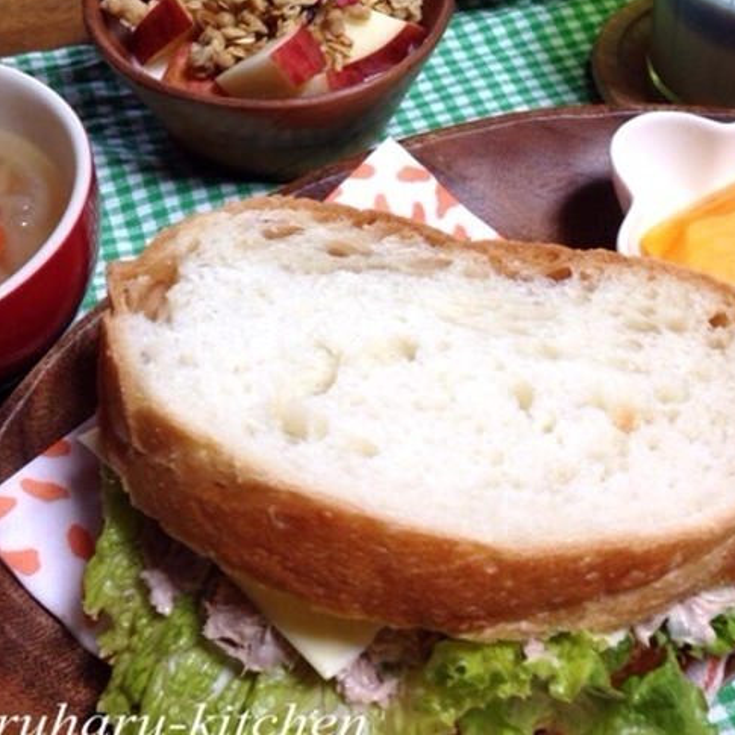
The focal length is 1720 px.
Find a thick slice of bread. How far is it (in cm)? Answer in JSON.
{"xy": [446, 415], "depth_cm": 40.7}
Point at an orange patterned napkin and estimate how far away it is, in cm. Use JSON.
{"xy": [71, 469], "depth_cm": 42.8}
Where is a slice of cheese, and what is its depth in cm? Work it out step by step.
Location: (294, 614)
Edges: (79, 438), (352, 659)
Apparent span = sqrt((352 - 79)^2 + (659 - 438)^2) = 351 px
True span ≈ 8.0 cm
Depth = focal length * true span / apparent span = 1720 * 8.0 / 351 = 39.2 cm
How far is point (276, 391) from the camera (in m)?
0.410
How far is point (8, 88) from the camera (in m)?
0.460
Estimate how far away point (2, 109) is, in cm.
46.5
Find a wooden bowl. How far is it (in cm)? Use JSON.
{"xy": [272, 120], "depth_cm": 49.4}
